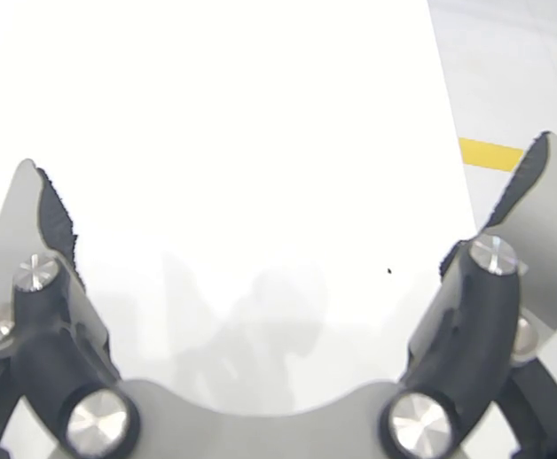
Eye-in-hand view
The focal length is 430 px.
| the point at (553, 311) z-depth | 3 in. |
| the point at (95, 221) z distance from camera | 8 in. |
| the point at (553, 311) ↔ the point at (426, 53) distance | 11 in. |
| measured depth of the point at (462, 30) | 57 in. |
| extra depth of the point at (426, 53) over the point at (254, 212) | 3 in. |
